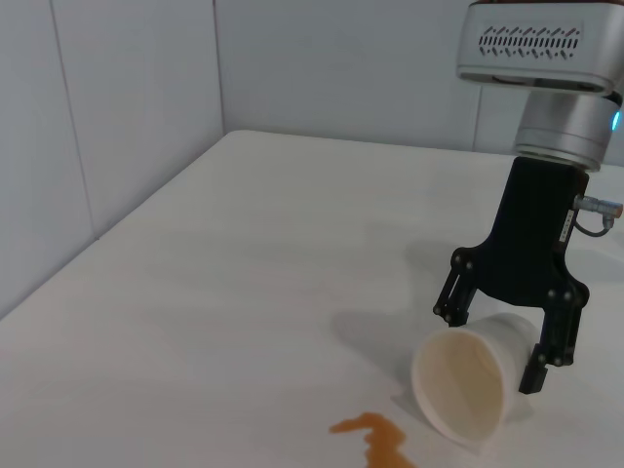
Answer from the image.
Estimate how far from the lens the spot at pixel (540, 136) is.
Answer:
About 37.6 cm
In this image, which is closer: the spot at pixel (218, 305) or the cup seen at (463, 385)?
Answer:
The cup seen at (463, 385)
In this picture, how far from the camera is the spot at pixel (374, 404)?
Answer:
About 42.7 cm
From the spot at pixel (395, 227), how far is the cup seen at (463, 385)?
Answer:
About 27.8 cm
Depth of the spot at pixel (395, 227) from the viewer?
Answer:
About 66.6 cm
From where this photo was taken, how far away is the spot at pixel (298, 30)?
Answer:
About 84.6 cm
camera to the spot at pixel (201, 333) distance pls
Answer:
About 49.2 cm
